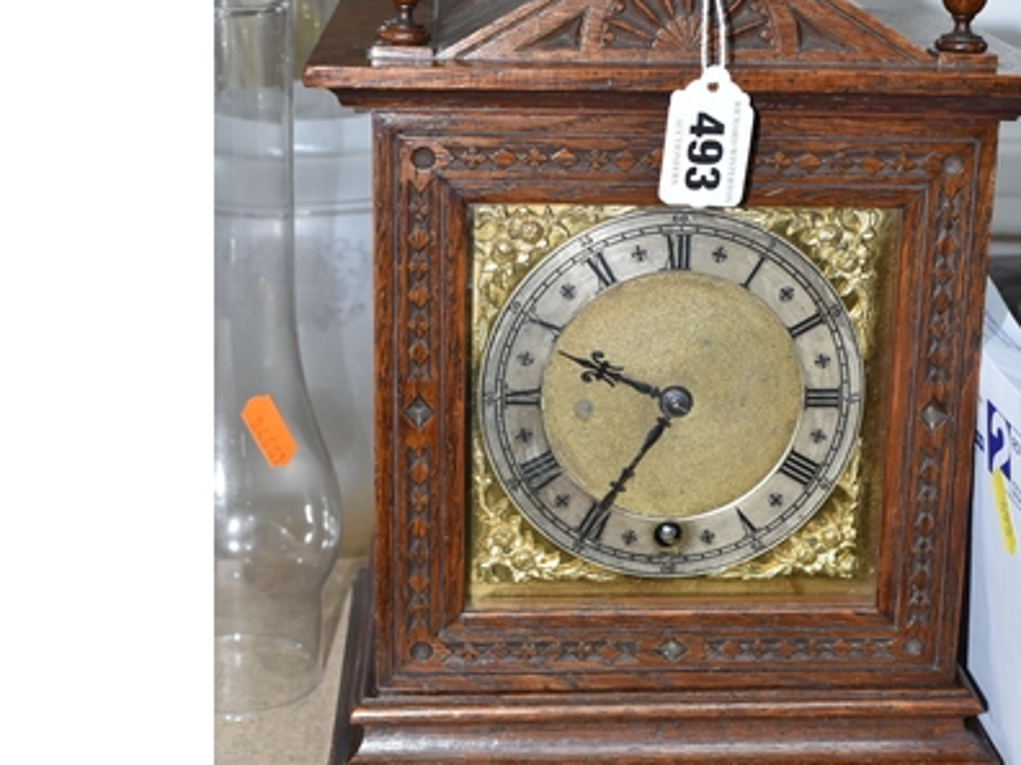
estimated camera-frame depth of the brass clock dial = 934mm
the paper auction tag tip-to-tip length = 48mm
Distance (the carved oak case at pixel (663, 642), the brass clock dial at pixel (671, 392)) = 93mm
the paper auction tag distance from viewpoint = 899mm
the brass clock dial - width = 137mm
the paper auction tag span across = 28mm
